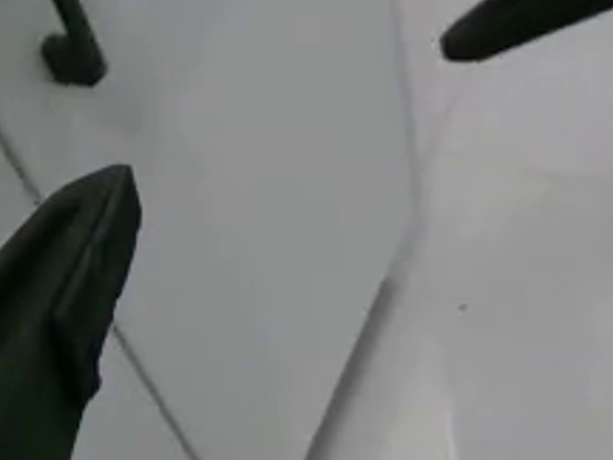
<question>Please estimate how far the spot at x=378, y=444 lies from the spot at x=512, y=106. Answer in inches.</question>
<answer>I'd say 18.8 in.</answer>
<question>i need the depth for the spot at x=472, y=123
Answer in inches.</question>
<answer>The depth is 45.1 in.</answer>
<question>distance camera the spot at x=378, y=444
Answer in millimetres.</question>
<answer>I'd estimate 905 mm.</answer>
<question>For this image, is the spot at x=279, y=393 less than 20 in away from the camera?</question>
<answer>nope</answer>
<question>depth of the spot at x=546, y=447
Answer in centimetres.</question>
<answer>Looks like 86.8 cm.</answer>
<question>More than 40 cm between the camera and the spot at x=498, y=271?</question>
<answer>yep</answer>
